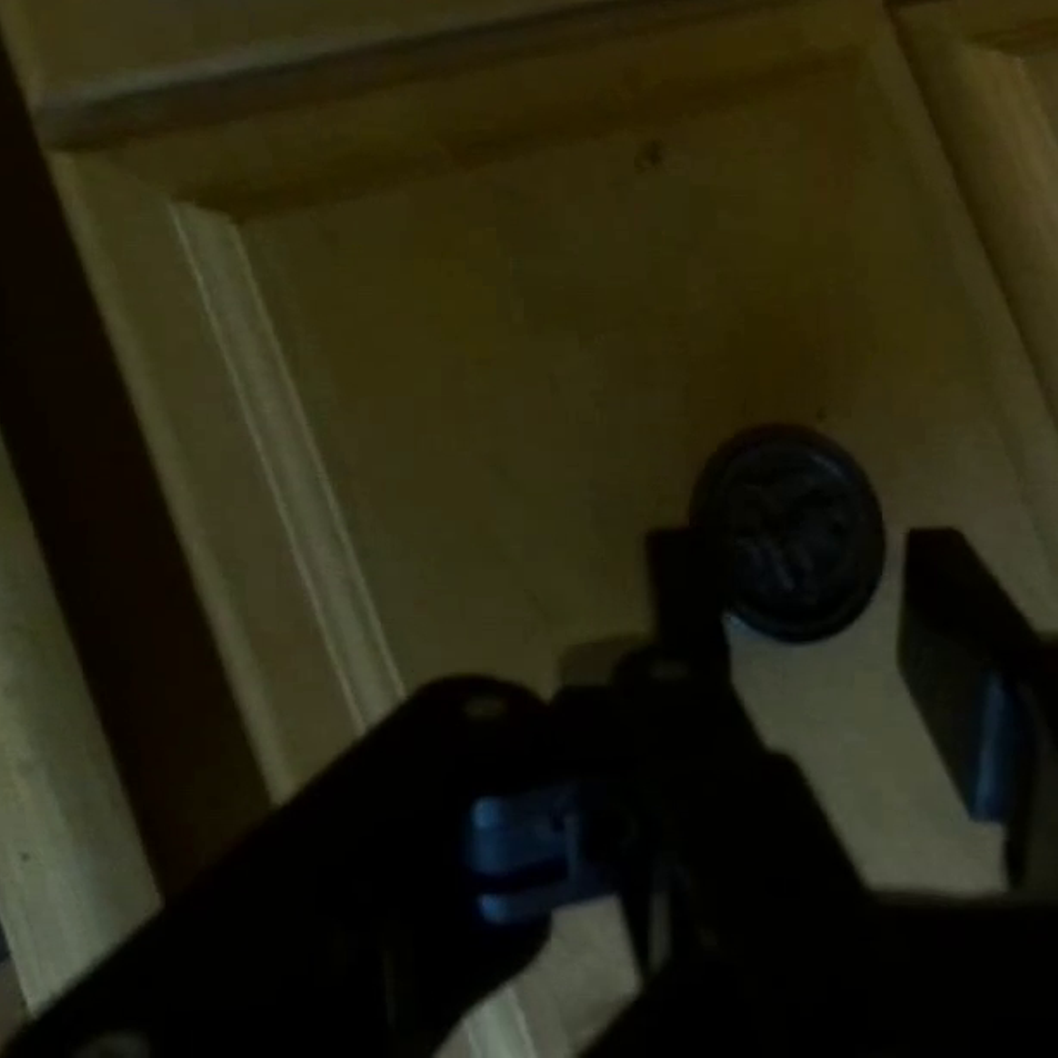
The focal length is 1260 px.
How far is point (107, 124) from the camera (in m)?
0.179
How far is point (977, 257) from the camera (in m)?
0.227
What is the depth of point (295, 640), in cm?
17.5
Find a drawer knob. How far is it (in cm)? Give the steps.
Location: (788, 521)
Opposite edges: (751, 430), (833, 634)
Size in the image = sqrt((833 - 751)^2 + (634 - 430)^2) = 220 px
Actual size: about 3.0 cm
Depth = focal length * actual size / size in the image = 1260 * 3.0 / 220 = 17.2 cm
